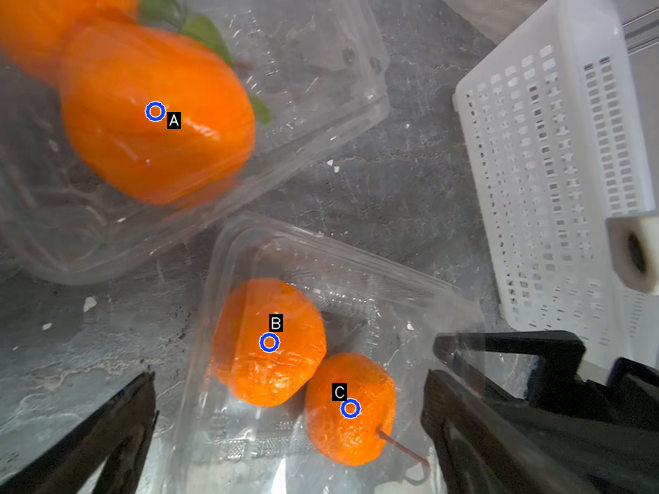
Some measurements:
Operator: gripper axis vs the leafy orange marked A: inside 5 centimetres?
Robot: no
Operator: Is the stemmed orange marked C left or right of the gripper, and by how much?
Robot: right 3.1 centimetres
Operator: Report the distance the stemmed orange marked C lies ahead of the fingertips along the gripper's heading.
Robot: about 3.1 centimetres
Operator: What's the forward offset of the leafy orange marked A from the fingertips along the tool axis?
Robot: about 3.0 centimetres
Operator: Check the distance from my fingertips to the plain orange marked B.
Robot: about 3.7 centimetres
